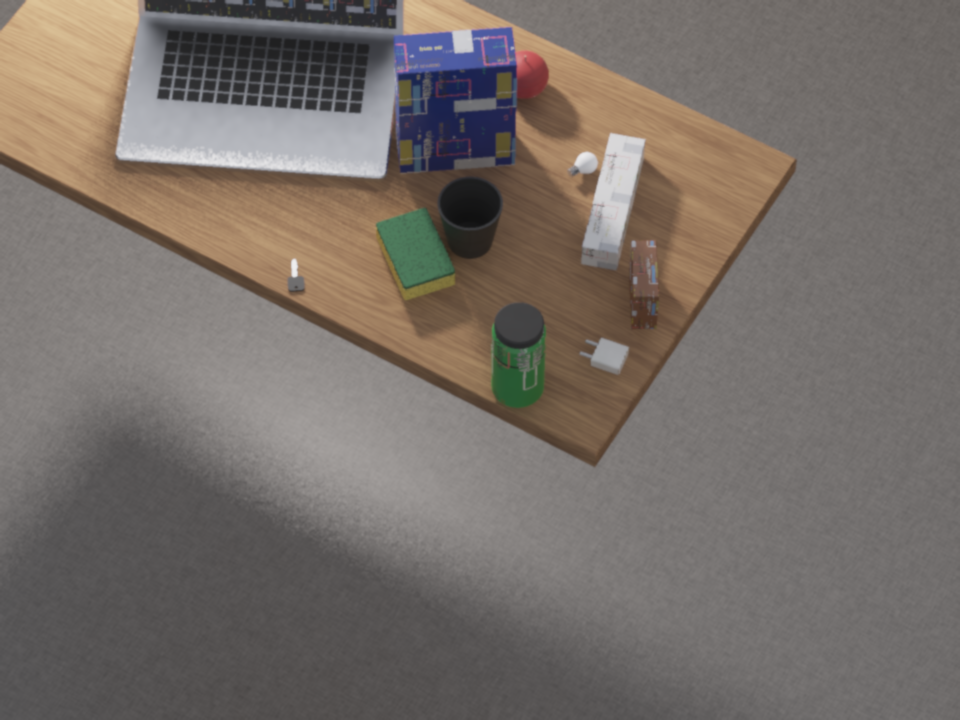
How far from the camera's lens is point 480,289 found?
4466mm

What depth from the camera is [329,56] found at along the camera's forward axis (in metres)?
4.644

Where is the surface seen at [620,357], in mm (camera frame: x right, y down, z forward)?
(172, -3, 4394)

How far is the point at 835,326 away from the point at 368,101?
3.963 feet

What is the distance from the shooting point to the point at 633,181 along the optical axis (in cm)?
450.8

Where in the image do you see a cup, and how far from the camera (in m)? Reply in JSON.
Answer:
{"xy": [470, 215], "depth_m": 4.507}

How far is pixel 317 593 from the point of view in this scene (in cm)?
529.9

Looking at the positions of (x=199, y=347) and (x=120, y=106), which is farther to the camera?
(x=199, y=347)

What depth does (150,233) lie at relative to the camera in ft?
14.835

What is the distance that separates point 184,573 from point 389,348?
3.314 ft

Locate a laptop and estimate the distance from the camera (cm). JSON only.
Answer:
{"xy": [263, 87], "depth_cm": 461.6}

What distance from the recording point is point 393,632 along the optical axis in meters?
5.264

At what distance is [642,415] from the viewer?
546.8 centimetres

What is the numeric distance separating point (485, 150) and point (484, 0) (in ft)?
4.594

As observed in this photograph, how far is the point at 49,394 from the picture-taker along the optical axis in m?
5.483

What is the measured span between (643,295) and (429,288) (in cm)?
27.3

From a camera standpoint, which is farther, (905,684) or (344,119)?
(905,684)

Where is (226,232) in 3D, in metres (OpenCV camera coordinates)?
(-0.318, -0.160, 4.510)

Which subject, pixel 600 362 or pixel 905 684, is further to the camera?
pixel 905 684
